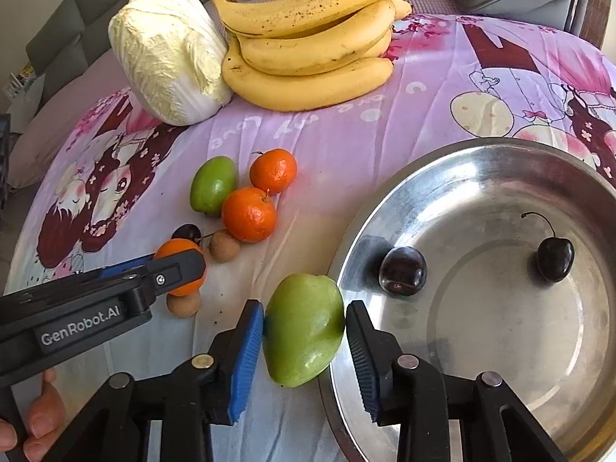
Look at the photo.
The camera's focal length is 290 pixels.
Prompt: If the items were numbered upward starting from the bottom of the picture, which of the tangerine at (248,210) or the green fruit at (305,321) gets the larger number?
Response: the tangerine

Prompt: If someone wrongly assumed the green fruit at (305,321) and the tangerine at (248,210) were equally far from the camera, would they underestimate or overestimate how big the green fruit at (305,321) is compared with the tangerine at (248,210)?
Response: overestimate

